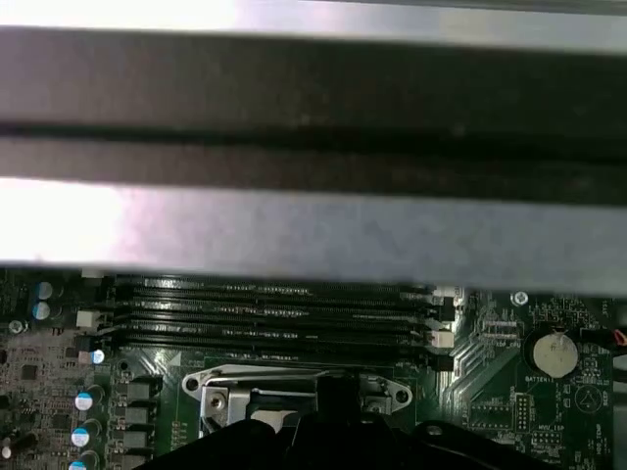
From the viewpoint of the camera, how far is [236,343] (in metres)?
0.176

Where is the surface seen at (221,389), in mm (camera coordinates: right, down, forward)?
(-40, 66, 171)

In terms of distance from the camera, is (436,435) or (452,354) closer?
(436,435)

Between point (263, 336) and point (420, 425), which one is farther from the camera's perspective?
point (263, 336)

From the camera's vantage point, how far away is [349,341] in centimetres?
17.5

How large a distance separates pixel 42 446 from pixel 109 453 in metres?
0.031

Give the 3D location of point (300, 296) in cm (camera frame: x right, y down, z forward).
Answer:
(-0.5, 2.5, 17.6)

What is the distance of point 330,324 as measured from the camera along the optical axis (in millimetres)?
175

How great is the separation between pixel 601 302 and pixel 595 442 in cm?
6.3

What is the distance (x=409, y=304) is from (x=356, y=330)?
2.7cm

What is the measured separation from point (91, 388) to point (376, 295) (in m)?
0.135

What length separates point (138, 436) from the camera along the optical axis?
0.167m

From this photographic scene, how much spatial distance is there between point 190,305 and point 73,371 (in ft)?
0.203

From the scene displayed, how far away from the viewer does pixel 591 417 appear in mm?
174

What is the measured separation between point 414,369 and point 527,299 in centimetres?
6.1

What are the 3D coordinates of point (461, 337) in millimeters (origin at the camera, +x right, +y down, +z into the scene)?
(68, 44, 177)

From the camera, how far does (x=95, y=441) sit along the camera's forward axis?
0.568 ft

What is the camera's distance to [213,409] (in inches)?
6.69

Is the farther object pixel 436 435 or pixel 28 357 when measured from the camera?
pixel 28 357

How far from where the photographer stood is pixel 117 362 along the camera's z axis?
0.579 feet

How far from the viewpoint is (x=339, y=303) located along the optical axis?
0.578ft
